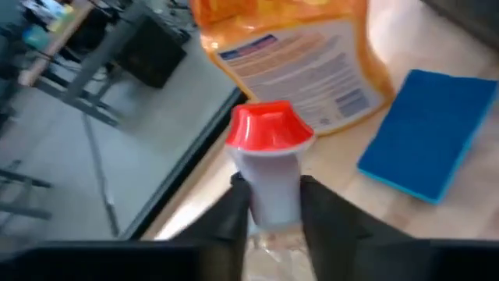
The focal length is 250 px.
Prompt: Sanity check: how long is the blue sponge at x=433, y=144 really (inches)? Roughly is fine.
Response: It comes to about 4 inches.

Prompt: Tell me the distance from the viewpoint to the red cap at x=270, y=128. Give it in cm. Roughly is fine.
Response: 9 centimeters, roughly.

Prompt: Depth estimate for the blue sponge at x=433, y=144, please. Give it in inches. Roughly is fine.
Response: Around 8 inches.

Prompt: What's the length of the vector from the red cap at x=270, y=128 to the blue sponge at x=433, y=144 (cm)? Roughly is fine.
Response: Somewhere around 17 centimeters.

